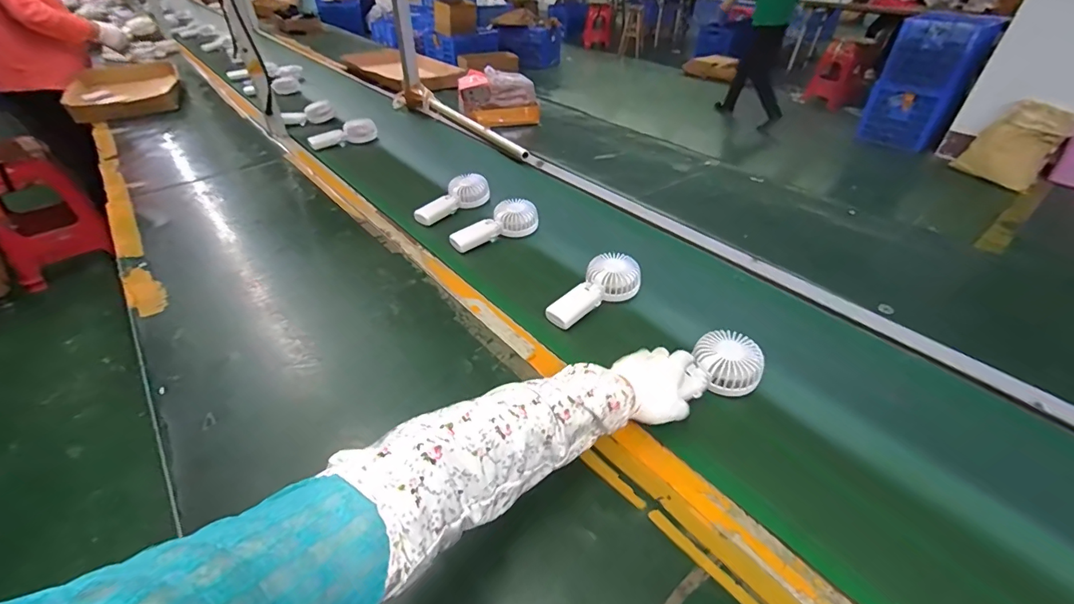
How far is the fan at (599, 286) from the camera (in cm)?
72.8
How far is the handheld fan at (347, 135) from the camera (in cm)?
128.9
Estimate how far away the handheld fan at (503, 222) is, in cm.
88.8
